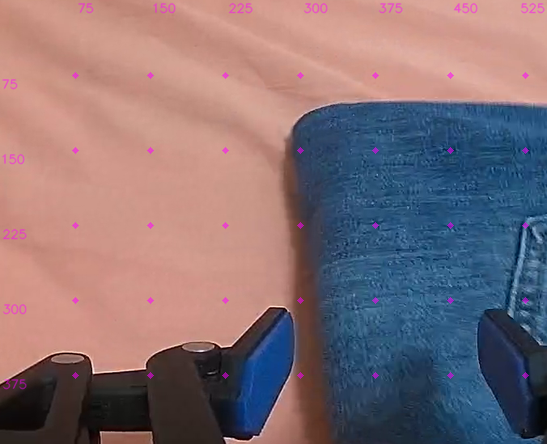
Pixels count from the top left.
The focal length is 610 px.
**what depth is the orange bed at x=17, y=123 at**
288 millimetres

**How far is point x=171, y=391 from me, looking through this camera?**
91 millimetres

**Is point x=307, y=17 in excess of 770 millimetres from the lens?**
no

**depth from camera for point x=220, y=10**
367 millimetres

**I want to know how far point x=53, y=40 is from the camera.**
330 millimetres

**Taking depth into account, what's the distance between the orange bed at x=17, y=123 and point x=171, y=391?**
241 millimetres

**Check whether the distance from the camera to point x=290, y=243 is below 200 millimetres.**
no

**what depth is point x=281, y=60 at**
343 millimetres

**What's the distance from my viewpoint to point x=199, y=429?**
80 millimetres

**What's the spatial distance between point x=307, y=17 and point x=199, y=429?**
336 millimetres

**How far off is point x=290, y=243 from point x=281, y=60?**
129 millimetres

